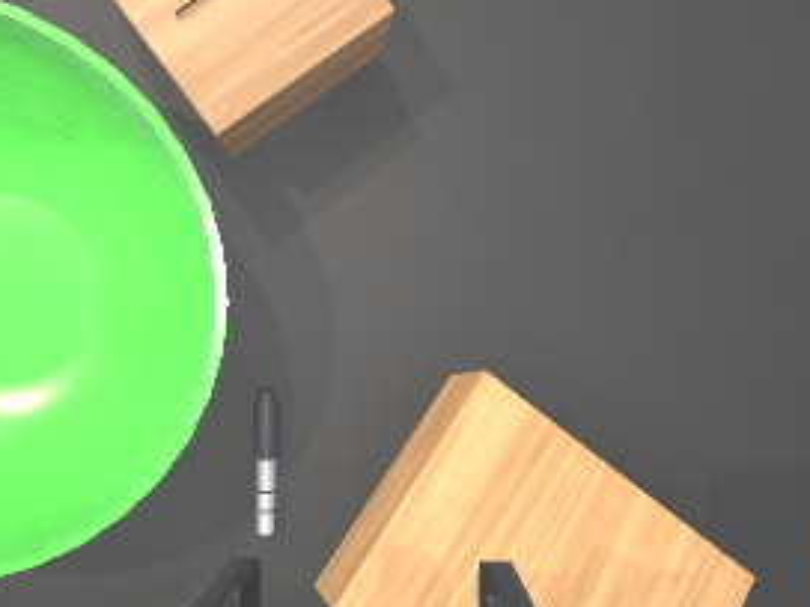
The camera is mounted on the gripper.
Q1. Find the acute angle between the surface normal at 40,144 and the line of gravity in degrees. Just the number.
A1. 34

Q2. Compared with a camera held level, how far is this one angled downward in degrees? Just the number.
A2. 81

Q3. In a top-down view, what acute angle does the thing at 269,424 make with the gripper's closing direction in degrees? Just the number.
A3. 89

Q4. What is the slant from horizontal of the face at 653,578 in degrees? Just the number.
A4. 15

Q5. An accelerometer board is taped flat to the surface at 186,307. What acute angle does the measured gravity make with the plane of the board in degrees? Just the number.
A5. 40

